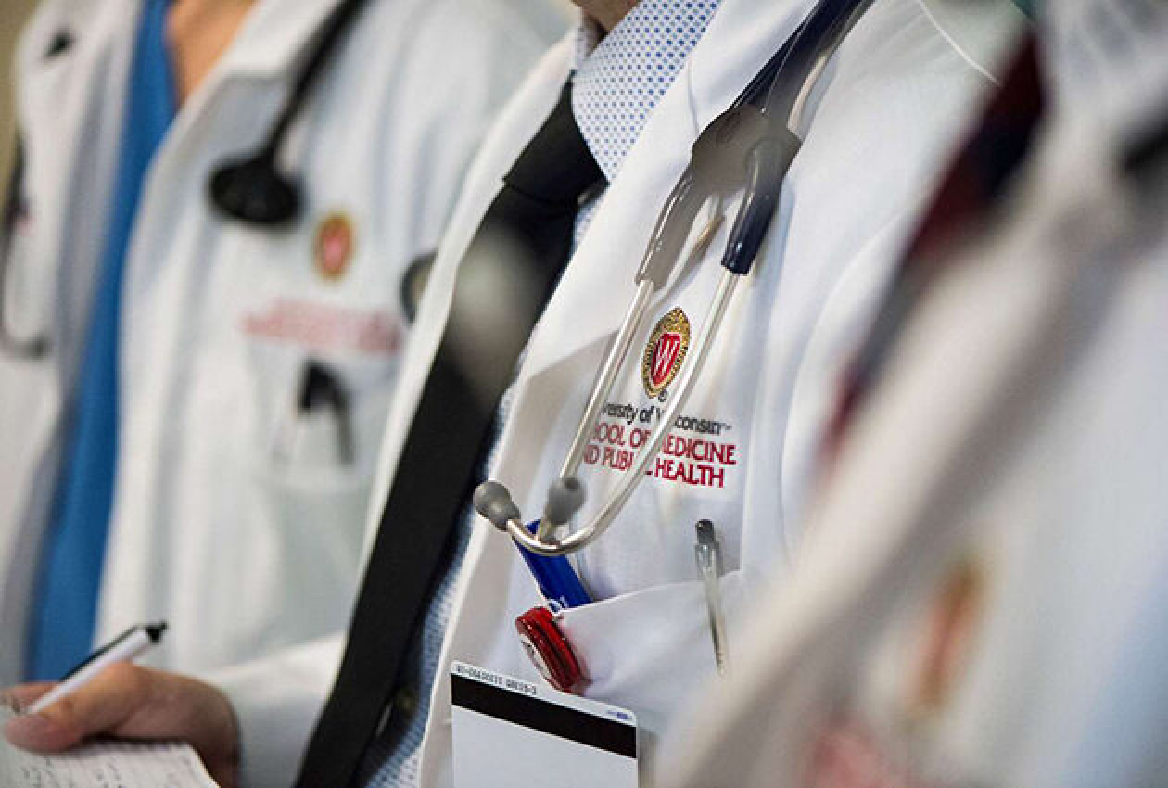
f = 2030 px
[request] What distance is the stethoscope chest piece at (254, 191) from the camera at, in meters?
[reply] 1.23 m, roughly.
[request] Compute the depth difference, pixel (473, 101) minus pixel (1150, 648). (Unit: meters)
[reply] Around 0.72 m, I think.
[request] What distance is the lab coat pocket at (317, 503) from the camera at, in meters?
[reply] It's about 1.22 m away.
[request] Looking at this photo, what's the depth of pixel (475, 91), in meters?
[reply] Its depth is about 1.21 m.
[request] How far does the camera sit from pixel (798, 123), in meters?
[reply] Looks like 0.74 m.
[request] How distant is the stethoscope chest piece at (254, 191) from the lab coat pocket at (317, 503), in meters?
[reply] Just about 0.19 m.
